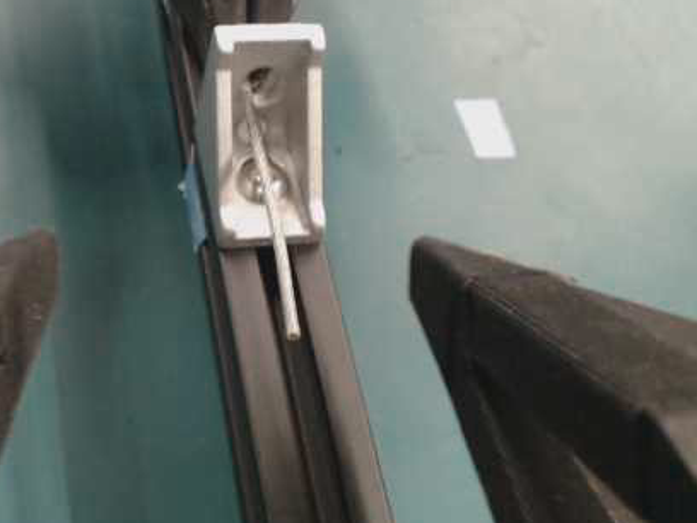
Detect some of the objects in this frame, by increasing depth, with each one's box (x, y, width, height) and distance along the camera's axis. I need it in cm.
thin metal rod: [244, 84, 57, 258], 17.7 cm
silver metal corner bracket: [196, 24, 130, 224], 18.9 cm
white paper square: [454, 99, 62, 60], 26.2 cm

